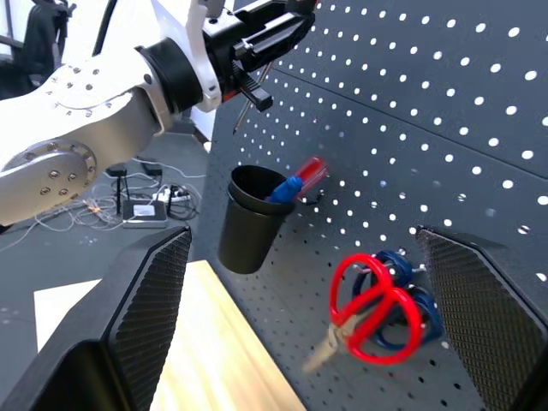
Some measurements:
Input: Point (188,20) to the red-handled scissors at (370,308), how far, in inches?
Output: Somewhere around 10.0 inches.
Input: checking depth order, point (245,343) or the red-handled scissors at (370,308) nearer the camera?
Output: The red-handled scissors at (370,308).
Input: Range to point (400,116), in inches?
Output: I'd estimate 11.4 inches.
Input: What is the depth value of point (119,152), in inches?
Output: The depth is 8.8 inches.
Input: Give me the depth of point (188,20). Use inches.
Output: About 8.1 inches from the camera.
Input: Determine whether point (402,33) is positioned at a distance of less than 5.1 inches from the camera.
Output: no
